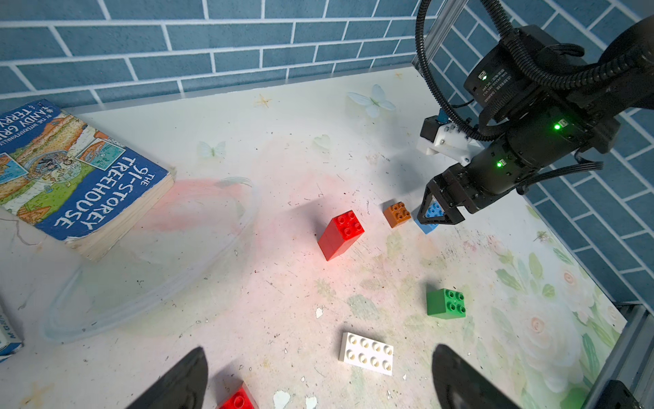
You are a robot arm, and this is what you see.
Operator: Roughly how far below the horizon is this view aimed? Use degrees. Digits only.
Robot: 57
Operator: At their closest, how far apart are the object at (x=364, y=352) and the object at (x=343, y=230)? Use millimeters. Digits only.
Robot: 89
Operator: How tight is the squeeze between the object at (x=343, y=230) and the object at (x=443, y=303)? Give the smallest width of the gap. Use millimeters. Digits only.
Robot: 145
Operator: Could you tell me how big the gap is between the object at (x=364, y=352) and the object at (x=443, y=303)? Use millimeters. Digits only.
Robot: 85
